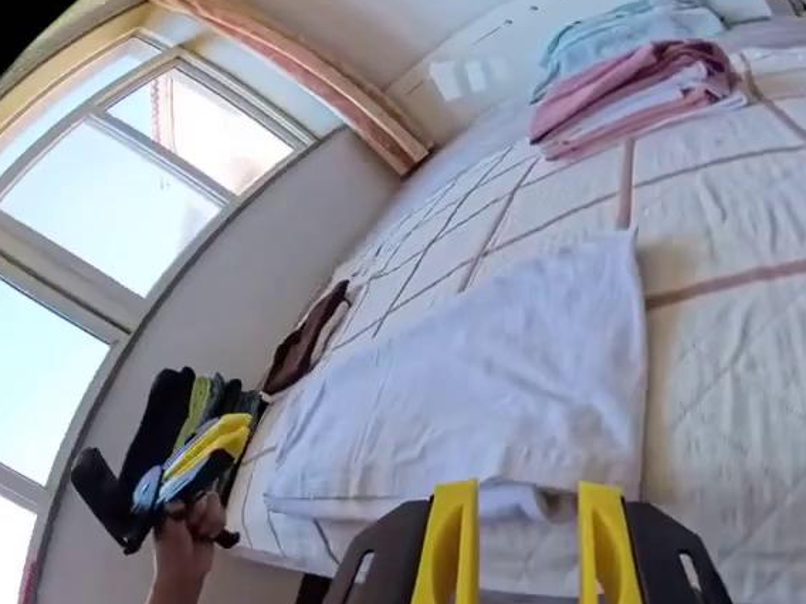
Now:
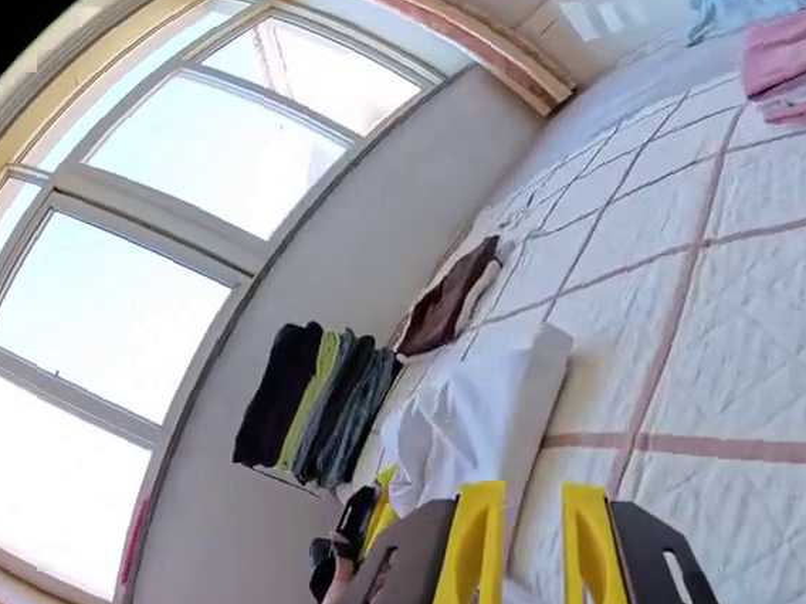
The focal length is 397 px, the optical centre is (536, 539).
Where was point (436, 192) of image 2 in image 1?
[299, 249]
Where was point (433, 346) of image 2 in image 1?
[292, 381]
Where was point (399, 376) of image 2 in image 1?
[265, 413]
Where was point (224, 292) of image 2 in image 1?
[104, 349]
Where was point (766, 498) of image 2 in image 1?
[497, 380]
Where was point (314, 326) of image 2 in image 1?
[188, 371]
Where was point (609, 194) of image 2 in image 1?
[433, 236]
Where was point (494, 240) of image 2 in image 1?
[345, 283]
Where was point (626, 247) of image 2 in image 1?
[436, 270]
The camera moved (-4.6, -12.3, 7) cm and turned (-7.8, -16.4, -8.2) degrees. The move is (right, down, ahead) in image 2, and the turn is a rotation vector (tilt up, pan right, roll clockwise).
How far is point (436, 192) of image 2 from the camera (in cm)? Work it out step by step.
Match in image 1: (299, 249)
Lens distortion: too large to triangulate
Depth by eye ≈ 111.2 cm
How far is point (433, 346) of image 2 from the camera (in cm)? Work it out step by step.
Match in image 1: (292, 381)
Lens distortion: too large to triangulate
Depth by eye ≈ 67.6 cm
